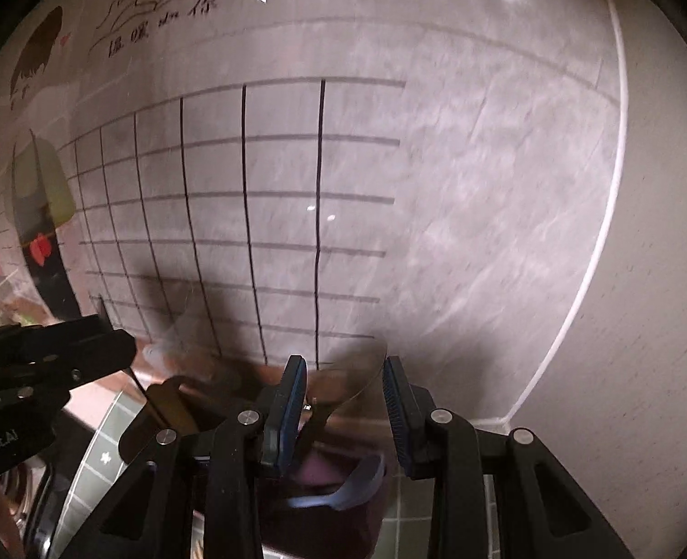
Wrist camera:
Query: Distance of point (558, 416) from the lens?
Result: Roughly 147 mm from the viewpoint.
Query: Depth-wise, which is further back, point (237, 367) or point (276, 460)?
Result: Point (237, 367) is more distant.
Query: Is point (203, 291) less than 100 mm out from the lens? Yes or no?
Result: No.
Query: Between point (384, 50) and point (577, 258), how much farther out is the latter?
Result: Approximately 37 mm.
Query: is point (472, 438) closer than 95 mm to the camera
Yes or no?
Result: Yes.
